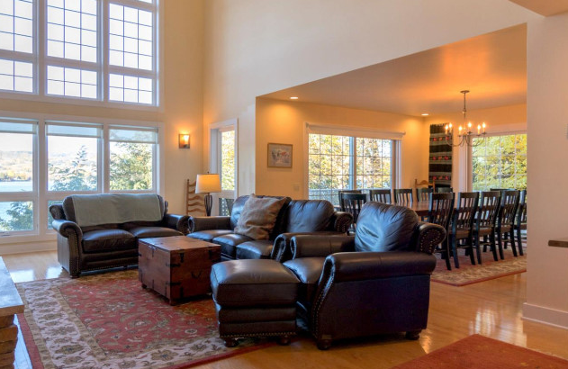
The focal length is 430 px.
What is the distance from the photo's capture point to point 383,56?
4.64 metres

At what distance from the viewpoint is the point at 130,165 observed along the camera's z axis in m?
7.67

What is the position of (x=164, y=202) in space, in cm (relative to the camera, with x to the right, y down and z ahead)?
(-174, 27, 624)

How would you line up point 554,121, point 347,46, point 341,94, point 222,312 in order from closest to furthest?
point 222,312 < point 554,121 < point 347,46 < point 341,94

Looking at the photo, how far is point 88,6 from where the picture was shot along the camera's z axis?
739 cm

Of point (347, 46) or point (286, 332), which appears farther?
point (347, 46)

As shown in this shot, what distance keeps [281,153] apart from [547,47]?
13.4 feet

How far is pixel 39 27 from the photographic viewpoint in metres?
6.88

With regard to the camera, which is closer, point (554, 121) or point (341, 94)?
point (554, 121)

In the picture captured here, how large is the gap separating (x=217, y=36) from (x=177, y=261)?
17.6ft

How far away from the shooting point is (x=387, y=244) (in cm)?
313

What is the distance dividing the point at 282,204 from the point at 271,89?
223 centimetres

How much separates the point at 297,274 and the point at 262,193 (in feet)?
12.2

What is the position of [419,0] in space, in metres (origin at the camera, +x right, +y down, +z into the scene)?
(1.34, -1.81, 4.28)

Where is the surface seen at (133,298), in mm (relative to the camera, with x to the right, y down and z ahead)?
(-1400, 1061, 3967)

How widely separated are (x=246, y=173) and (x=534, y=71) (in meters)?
4.33

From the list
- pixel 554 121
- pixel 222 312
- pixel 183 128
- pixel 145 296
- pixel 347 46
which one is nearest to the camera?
pixel 222 312

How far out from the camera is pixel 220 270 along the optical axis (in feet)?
9.78

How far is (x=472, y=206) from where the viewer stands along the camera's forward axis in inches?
215

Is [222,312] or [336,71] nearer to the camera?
[222,312]

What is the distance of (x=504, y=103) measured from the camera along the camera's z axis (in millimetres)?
7100

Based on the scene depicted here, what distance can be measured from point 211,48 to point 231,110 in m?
1.57

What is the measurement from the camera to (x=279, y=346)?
284cm
